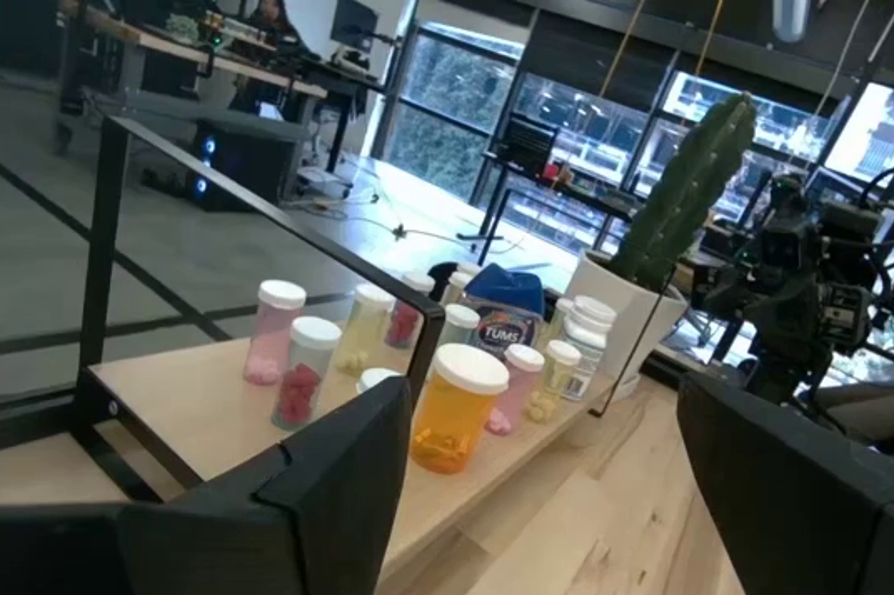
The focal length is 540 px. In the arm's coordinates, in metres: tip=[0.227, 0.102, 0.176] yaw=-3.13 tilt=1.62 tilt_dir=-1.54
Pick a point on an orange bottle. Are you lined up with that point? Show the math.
Orange bottle: at (454, 409)
Where the gripper would land if it went straight down: below the picture
Error right in the picture ~ 0.003 m
Error up in the picture ~ 0.176 m
Picture right, in the arm's axes = (cos(yaw), sin(yaw)) = (cos(-3.13), sin(-3.13)) = (-1.000, -0.012)
Picture up, in the arm's axes = (-sin(yaw), cos(yaw)) = (0.012, -1.000)
Move = error right * picture right + error up * picture up = 0.003 * (-1.000, -0.012) + 0.176 * (0.012, -1.000) = (-0.001, -0.176) m
New position = tip + move = (0.227, 0.102) + (-0.001, -0.176) = (0.226, -0.074) m
Length of the move = sqrt((-0.001)**2 + (-0.176)**2) = 0.176 m
Lined up (within 0.02 m)? 0.176 >= 0.02, so no
